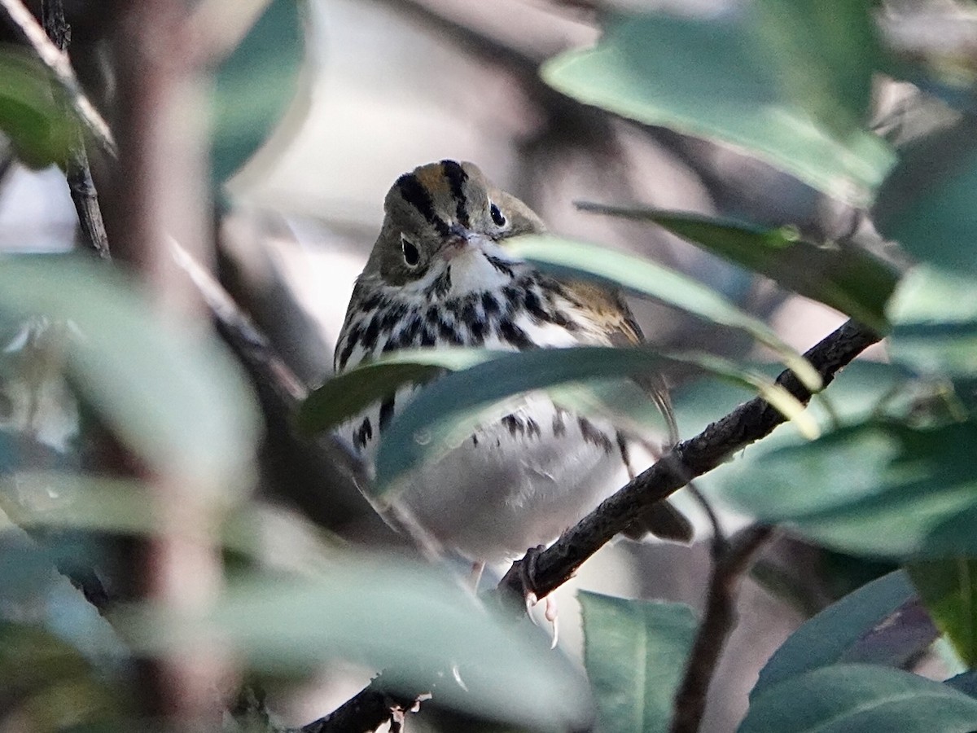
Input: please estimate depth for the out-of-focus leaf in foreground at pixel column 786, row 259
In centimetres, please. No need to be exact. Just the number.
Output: 44
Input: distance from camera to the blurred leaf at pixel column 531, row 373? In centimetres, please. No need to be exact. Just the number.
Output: 44
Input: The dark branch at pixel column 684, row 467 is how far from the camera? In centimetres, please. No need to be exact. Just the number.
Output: 49
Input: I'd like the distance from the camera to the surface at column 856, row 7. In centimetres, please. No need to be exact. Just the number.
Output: 37
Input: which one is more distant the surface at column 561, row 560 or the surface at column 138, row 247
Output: surface at column 561, row 560
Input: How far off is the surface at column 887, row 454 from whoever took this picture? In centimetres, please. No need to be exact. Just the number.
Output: 43
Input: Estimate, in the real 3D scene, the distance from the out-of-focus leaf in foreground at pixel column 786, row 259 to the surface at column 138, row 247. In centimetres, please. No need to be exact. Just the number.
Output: 13
